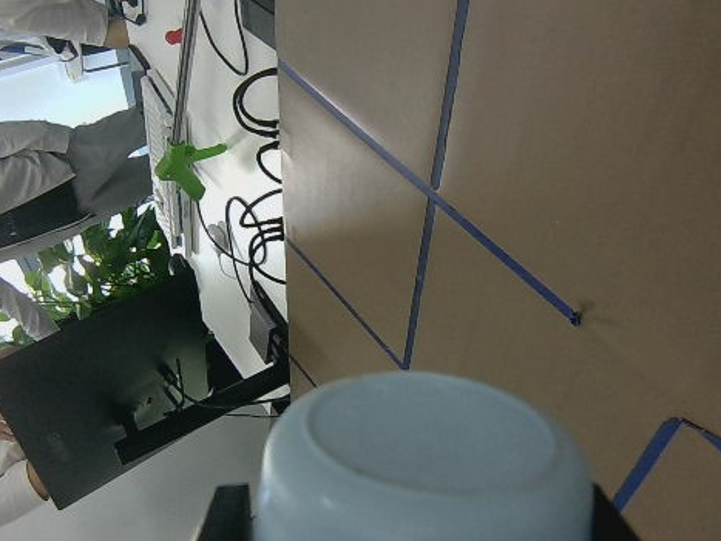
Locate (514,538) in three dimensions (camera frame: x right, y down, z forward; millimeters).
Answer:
(24, 41, 112)

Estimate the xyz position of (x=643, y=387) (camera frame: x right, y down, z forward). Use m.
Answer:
(0.182, 0.075, 0.467)

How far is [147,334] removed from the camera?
1.077 meters

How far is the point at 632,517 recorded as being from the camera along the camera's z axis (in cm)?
53.4

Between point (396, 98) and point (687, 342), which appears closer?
point (687, 342)

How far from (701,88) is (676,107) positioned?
17 mm

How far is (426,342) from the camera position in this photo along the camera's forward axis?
0.685 metres

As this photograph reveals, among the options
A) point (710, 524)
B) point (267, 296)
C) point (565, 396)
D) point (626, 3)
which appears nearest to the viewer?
point (626, 3)

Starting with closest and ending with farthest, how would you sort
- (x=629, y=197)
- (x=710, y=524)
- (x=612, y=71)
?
(x=612, y=71), (x=629, y=197), (x=710, y=524)

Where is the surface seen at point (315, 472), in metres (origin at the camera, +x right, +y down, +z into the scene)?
(-0.007, 0.034, 0.120)

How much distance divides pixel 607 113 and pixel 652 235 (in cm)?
7.4

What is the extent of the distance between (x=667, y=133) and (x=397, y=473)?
0.314 meters

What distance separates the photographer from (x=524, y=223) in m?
0.496

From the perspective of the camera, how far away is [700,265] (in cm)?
39.0

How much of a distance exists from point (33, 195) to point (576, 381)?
1.735 meters

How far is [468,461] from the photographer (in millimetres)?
124

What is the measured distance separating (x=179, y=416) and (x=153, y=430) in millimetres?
46

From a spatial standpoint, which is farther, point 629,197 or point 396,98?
point 396,98

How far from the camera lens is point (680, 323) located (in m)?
0.420

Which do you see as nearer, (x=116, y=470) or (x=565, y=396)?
(x=565, y=396)

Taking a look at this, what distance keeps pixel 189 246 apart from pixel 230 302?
0.580 feet

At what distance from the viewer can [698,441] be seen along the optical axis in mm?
446

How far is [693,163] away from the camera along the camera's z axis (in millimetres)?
368
